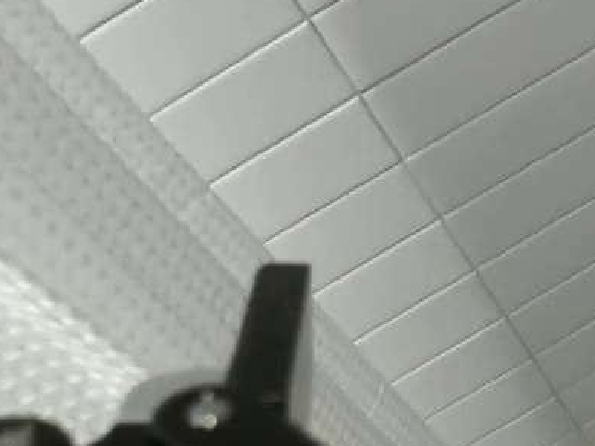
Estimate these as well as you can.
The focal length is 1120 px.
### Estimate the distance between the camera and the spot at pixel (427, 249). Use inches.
35.3 inches.

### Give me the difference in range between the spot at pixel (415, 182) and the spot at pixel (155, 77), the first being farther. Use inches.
4.7 inches.

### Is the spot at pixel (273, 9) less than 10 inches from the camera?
No.

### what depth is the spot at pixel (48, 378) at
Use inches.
14.9 inches.

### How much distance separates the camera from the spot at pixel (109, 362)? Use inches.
15.0 inches.

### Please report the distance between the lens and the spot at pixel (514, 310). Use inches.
38.8 inches.

